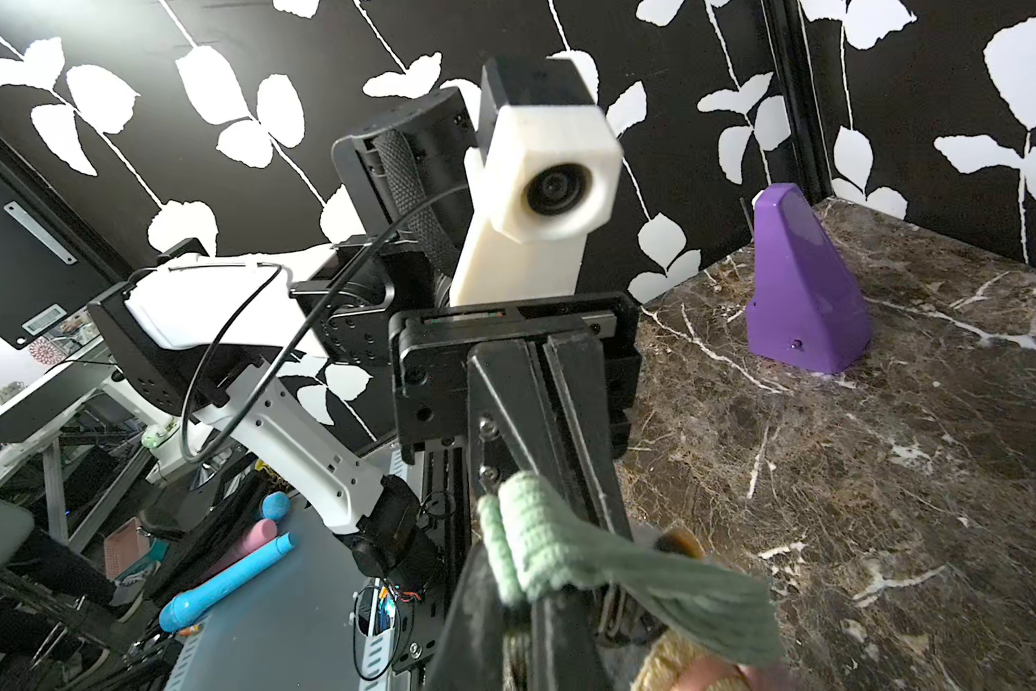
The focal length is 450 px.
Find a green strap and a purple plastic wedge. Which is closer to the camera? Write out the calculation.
Green strap: pixel (547, 551), depth ≈ 8.1 cm
Purple plastic wedge: pixel (808, 317), depth ≈ 49.0 cm
Compare the depths: 8.1 < 49.0
Answer: green strap
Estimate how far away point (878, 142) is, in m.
0.62
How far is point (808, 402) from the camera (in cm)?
49.8
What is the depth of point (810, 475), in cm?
44.1
